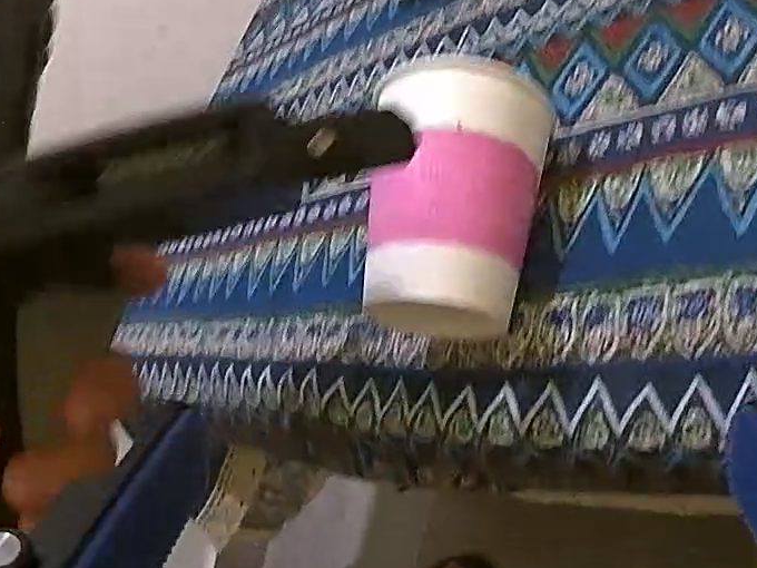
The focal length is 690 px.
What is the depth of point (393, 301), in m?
0.234
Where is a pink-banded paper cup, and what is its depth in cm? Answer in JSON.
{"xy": [448, 233], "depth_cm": 23.5}
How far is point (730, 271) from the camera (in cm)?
21.0
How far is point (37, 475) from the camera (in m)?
0.147
